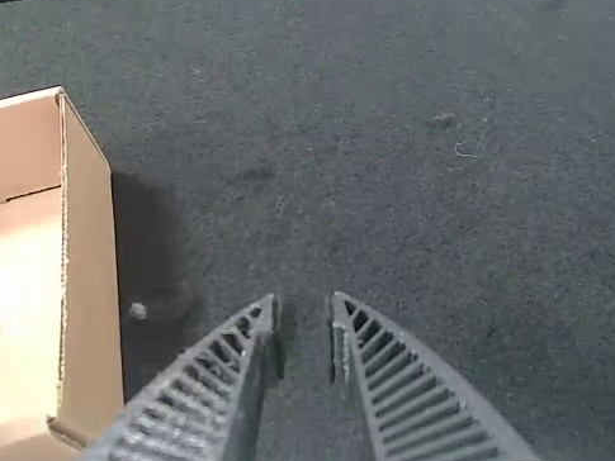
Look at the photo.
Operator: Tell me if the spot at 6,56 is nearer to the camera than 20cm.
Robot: no
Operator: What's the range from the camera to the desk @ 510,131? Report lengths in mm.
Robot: ~255mm
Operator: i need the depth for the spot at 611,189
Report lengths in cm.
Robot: ~22.8cm
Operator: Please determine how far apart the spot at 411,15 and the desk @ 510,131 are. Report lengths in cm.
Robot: ~9.7cm
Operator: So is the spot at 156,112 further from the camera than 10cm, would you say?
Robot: yes
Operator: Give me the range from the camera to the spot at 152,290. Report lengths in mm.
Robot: ~235mm
